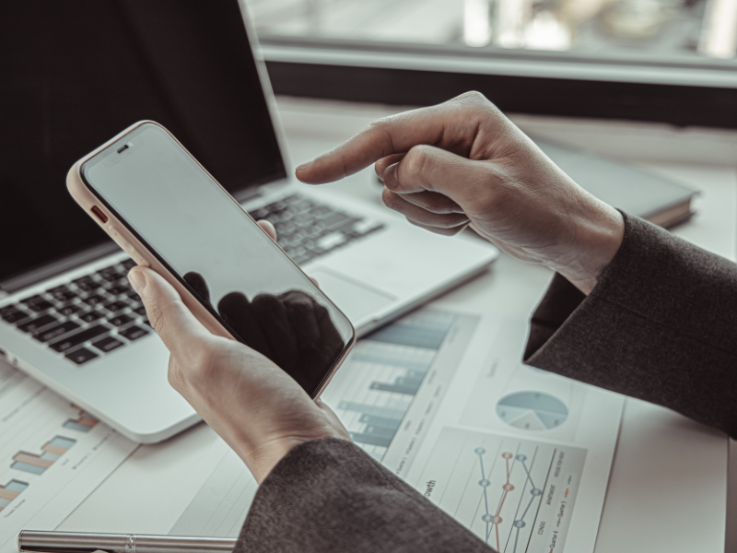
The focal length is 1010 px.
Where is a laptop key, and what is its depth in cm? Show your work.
Position in the image: (79, 338)
Opposite edges: (52, 348), (107, 327)
Size in pixels = √((107 − 52)² + (348 − 327)²) = 59 px
True size ≈ 3.1 cm
Distance from the camera = focal length × true size ÷ size in pixels = 1010 × 3.1 ÷ 59 = 53.1 cm
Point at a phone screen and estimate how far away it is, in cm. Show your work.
Position in the image: (219, 252)
Opposite edges: (111, 146), (333, 365)
Size in pixels = √((333 − 111)² + (365 − 146)²) = 312 px
True size ≈ 14.6 cm
Distance from the camera = focal length × true size ÷ size in pixels = 1010 × 14.6 ÷ 312 = 47.3 cm
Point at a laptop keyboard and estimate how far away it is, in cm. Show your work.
Position in the image: (312, 227)
Opposite edges: (249, 214), (382, 228)
Size in pixels = √((382 − 249)² + (228 − 214)²) = 134 px
True size ≈ 8.7 cm
Distance from the camera = focal length × true size ÷ size in pixels = 1010 × 8.7 ÷ 134 = 65.6 cm
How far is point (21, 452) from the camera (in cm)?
48.6
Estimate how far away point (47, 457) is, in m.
0.484
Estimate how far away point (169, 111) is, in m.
0.648
